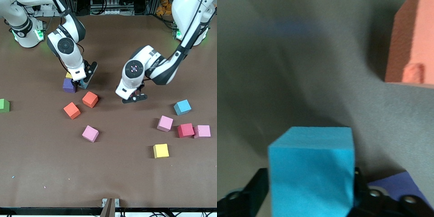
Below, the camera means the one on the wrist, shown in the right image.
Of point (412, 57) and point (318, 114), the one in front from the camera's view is point (412, 57).
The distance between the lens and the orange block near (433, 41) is 3.9 in.
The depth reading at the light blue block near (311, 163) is 4.4 in.
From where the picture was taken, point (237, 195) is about 4.2 in away.
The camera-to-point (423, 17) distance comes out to 3.9 in.
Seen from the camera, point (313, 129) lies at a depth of 6.3 in.
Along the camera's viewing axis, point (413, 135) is 6.5 in out.
